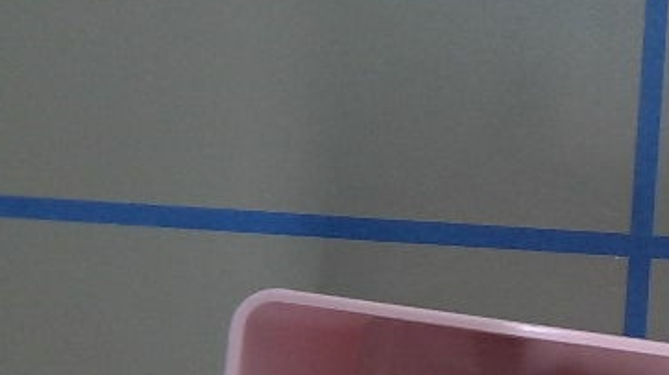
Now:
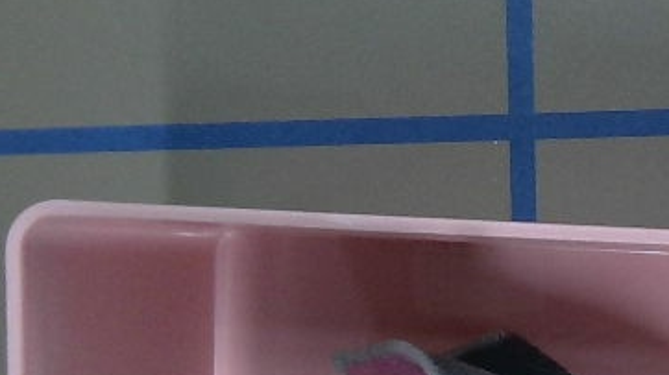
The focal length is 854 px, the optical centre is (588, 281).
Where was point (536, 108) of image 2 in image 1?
[655, 231]
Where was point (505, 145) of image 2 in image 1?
[624, 260]
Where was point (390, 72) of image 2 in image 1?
[530, 189]
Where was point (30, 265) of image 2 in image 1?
[245, 343]
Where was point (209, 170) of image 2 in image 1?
[360, 260]
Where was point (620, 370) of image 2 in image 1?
out of view
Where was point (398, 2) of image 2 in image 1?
[543, 130]
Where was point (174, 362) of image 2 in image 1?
out of view
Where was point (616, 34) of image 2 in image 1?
out of view
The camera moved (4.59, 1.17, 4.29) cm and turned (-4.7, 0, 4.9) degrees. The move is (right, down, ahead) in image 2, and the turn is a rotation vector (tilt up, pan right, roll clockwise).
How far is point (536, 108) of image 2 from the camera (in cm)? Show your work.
Match in image 1: (655, 231)
Lens distortion: small
With the camera's turn undone = (655, 231) rotated by (4.7, 0, -4.9) degrees = (648, 155)
Shift in x = 648 - 536 = 112 px
Pixels from centre = 648 - 588 = 60 px
Depth = (focal length × move right - pixels from centre × move ahead) / shift = (854 × 4.59 - 60 × 4.29) / 112 = (3919.86 - 257.4) / 112 = 3662.46 / 112 = 32.7 cm
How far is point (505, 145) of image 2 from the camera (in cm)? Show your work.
Match in image 1: (624, 260)
Lens distortion: small
With the camera's turn undone = (624, 260) rotated by (4.7, 0, -4.9) degrees = (619, 187)
Shift in x = 619 - 505 = 114 px
Pixels from centre = 619 - 588 = 31 px
Depth = (focal length × move right - pixels from centre × move ahead) / shift = (854 × 4.59 - 31 × 4.29) / 114 = (3919.86 - 132.99) / 114 = 3786.87 / 114 = 33.2 cm
